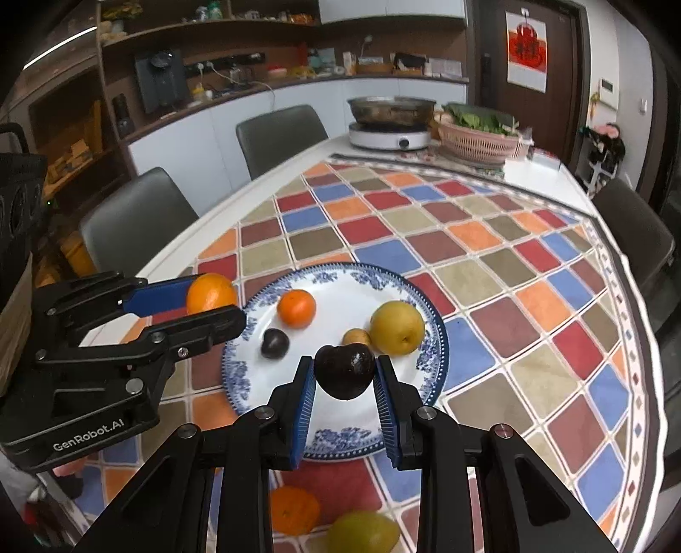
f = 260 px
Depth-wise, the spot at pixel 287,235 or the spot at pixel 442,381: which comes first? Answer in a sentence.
In the comparison between the spot at pixel 287,235 and the spot at pixel 442,381, the closer to the camera is the spot at pixel 442,381.

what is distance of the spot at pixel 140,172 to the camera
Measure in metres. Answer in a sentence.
The spot at pixel 140,172 lies at roughly 0.646 metres from the camera.

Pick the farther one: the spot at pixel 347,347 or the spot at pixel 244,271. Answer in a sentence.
Given the spot at pixel 347,347 and the spot at pixel 244,271, the farther one from the lens is the spot at pixel 244,271.

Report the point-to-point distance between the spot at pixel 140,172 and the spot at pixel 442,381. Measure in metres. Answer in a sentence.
The distance from the spot at pixel 140,172 to the spot at pixel 442,381 is 1.048 metres.

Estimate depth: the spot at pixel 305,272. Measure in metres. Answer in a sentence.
The depth at the spot at pixel 305,272 is 0.311 metres.

